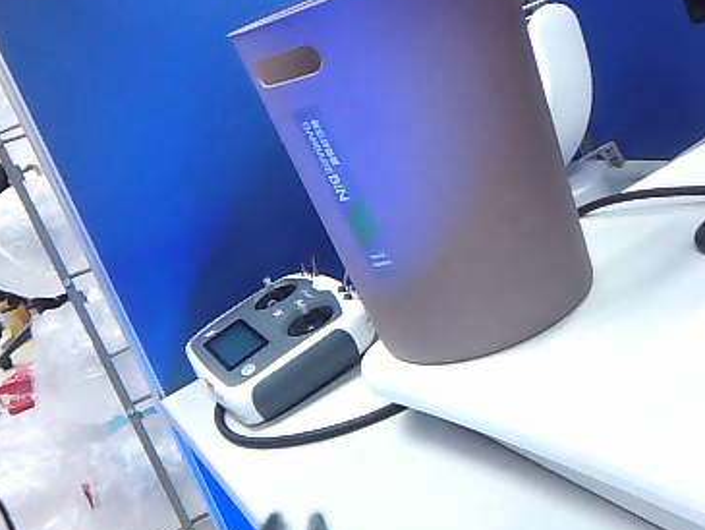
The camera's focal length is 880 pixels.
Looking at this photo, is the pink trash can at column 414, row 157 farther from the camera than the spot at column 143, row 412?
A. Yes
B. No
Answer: B. No
